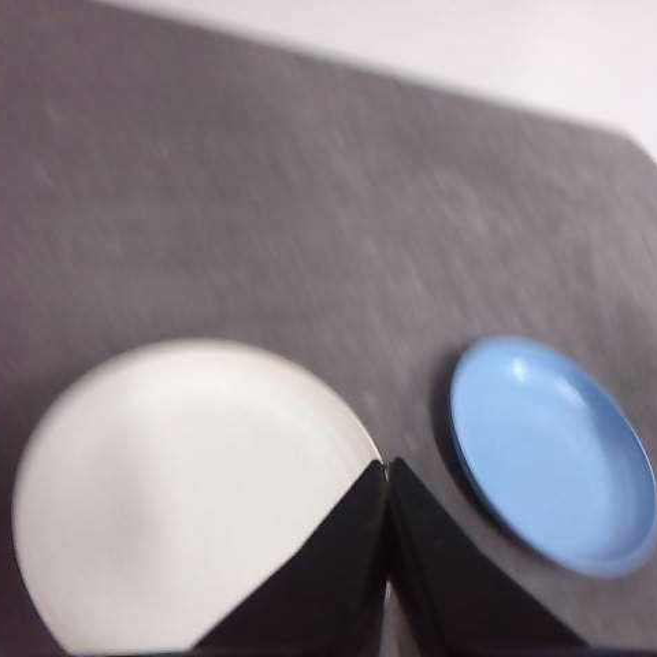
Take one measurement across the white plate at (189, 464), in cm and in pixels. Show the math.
True span ≈ 19.2 cm
Opposite edges: (35, 604), (296, 366)
Span in pixels = √((296 − 35)² + (604 − 366)²) = 353 px
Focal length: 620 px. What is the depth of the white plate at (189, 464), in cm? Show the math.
Depth = focal length × true span / span in pixels = 620 × 19.2 / 353 = 33.7 cm
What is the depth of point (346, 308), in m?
0.50
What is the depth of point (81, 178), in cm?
44.6
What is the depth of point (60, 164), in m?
0.44
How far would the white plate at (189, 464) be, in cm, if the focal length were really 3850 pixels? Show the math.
Depth = focal length × true span / span in pixels = 3850 × 19.2 / 353 = 209.4 cm
